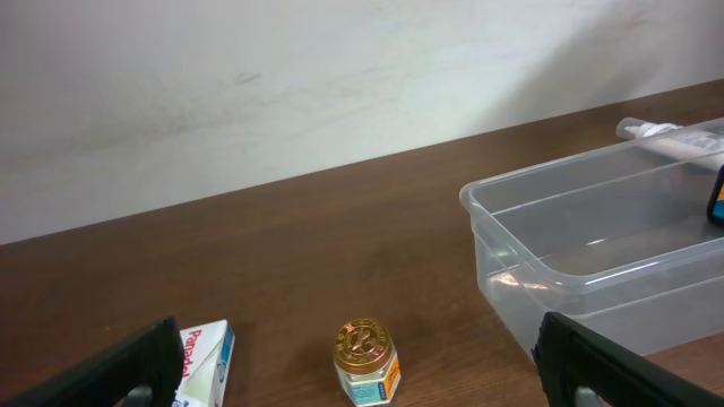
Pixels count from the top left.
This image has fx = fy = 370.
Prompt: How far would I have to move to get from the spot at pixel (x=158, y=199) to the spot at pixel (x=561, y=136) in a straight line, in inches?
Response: roughly 26.3 inches

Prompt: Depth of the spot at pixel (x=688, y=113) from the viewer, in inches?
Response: roughly 23.1 inches

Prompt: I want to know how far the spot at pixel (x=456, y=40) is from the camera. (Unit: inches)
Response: roughly 22.7 inches

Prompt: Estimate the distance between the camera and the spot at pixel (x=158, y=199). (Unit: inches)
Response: roughly 23.8 inches

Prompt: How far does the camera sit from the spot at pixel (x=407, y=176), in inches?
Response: roughly 21.9 inches

